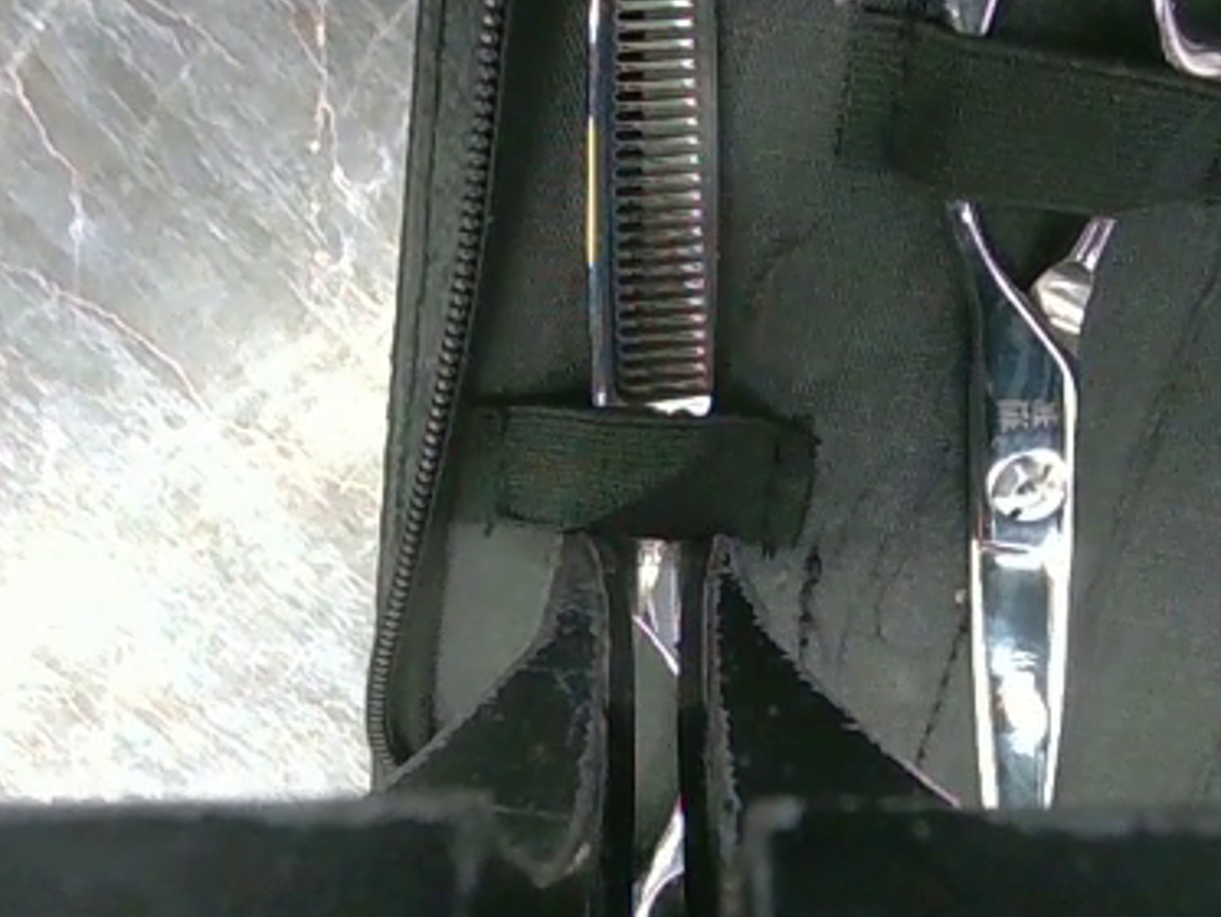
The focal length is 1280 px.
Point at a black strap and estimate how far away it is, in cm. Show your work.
Position in the image: (633, 473)
Endpoints: (456, 458), (809, 484)
Span in pixels = √((809 − 456)² + (484 − 458)²) = 354 px
Actual span ≈ 4.1 cm
Depth = focal length × actual span ÷ span in pixels = 1280 × 4.1 ÷ 354 = 14.8 cm
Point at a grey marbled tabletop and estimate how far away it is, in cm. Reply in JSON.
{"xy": [44, 198], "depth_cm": 13.8}
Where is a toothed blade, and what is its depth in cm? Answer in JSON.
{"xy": [656, 99], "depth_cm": 12.8}
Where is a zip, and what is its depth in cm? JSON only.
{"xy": [427, 263], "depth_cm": 14.0}
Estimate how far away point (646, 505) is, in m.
0.146
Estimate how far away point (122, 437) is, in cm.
15.1
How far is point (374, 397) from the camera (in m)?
0.149
